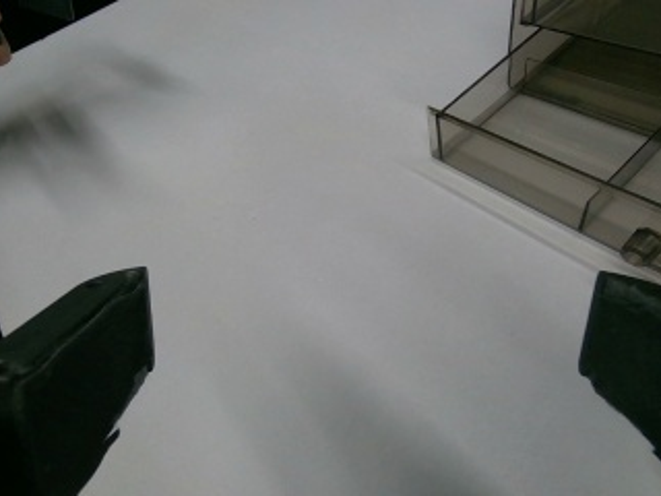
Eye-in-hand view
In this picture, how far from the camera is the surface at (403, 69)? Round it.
0.28 metres
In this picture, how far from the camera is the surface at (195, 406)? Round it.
0.18 metres
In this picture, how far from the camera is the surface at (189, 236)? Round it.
0.24 metres
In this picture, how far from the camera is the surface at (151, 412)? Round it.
0.18 metres
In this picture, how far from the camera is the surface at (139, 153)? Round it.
0.30 metres
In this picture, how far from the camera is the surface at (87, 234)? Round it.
0.26 metres
